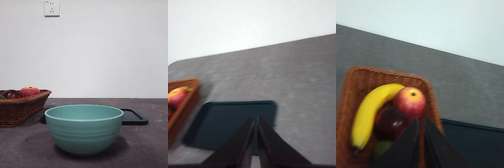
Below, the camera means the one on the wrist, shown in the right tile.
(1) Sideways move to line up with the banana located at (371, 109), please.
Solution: Left: 9.8 centimetres.
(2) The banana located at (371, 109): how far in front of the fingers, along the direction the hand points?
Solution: 25.5 centimetres.
